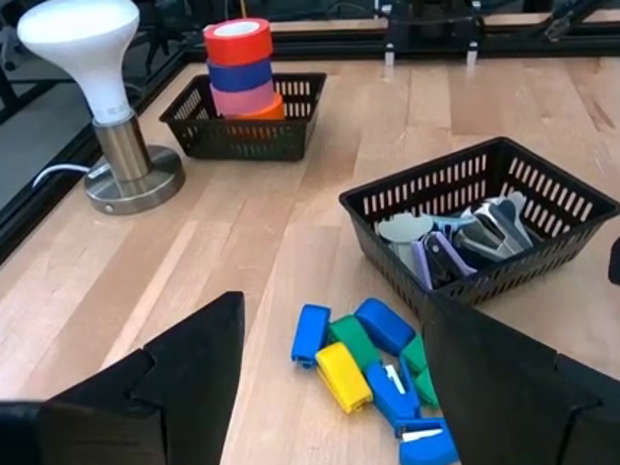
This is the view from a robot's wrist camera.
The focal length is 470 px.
[request] How far does the camera sit from the black basket at (545,203) (cm)?
[reply] 36.8 cm.
[request] quick check: the spot at (54,248) or the spot at (426,120) closer to cam?
[reply] The spot at (54,248).
[request] What depth does the camera see the tape rolls at (238,58) at (cm)?
[reply] 42.5 cm.
[request] I'm trying to figure out if the spot at (493,425) or the spot at (399,142) is closer to the camera. Which?
[reply] The spot at (493,425).
[request] I want to know how far the spot at (612,147) is from the camera. [cm]
[reply] 46.4 cm.
[request] How far into the scene is the spot at (594,181), counting from the camera (cm)?
[reply] 42.4 cm.
[request] Can you tell how far the spot at (564,322) is from the camera (cm)?
[reply] 31.5 cm.
[request] So how far is the black basket at (545,203) from the tape rolls at (238,58) (cm)?
[reply] 28.8 cm.
